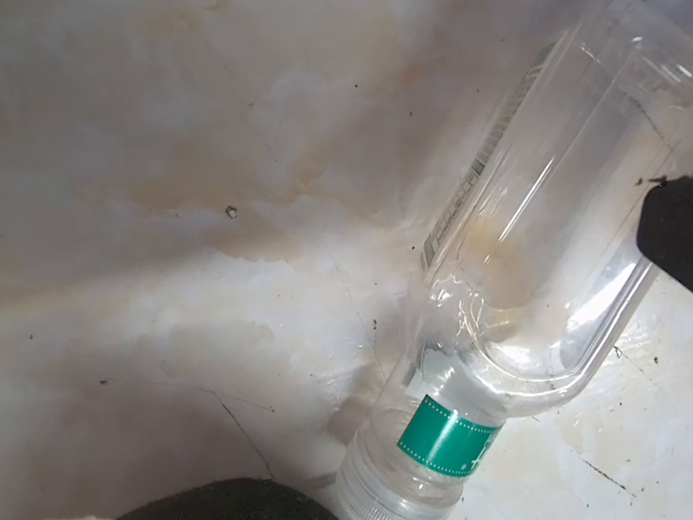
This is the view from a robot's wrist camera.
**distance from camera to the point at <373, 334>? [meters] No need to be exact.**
About 0.19 meters.

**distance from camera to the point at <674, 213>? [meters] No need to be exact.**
About 0.11 meters.

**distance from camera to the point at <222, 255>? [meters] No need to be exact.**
About 0.19 meters.

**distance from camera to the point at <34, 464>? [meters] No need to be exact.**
About 0.20 meters.

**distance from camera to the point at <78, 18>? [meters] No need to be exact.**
About 0.17 meters.

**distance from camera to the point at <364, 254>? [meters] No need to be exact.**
About 0.19 meters.

